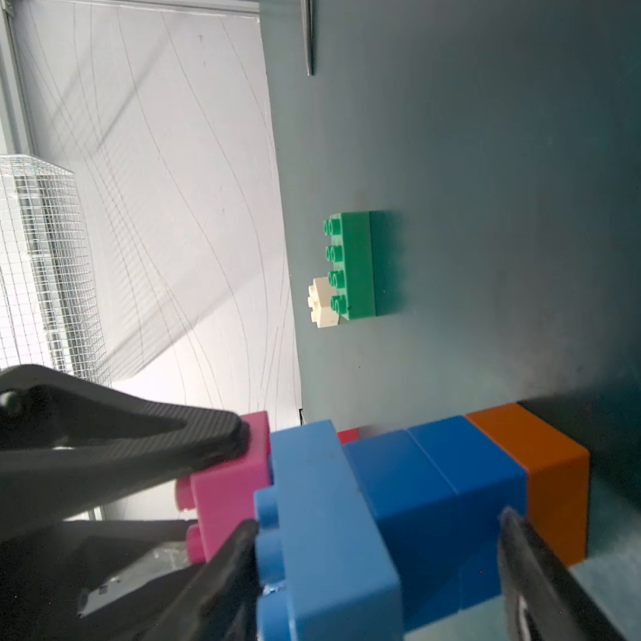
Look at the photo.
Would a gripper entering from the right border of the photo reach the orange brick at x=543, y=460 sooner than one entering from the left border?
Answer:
yes
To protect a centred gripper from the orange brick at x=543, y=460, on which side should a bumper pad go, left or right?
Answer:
right
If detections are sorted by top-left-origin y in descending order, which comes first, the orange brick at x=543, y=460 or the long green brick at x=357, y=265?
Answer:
the orange brick
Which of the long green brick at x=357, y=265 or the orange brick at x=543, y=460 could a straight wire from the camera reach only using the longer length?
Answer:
the long green brick
